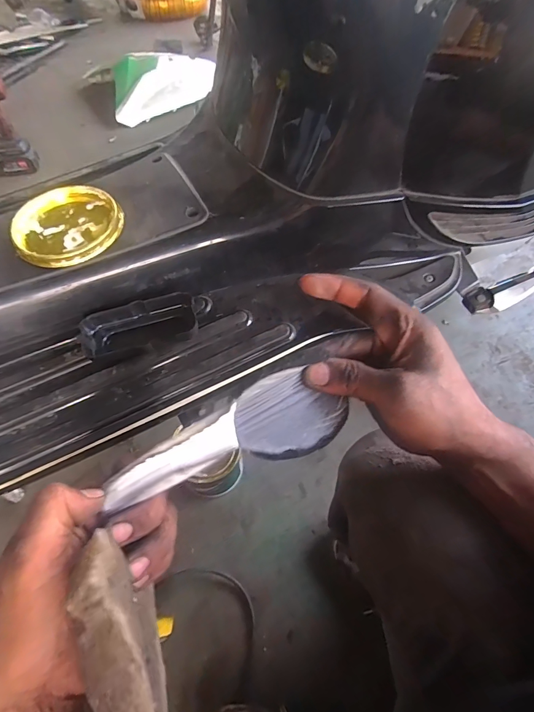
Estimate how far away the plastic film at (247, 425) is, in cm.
21.9
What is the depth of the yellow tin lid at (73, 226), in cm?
35.7
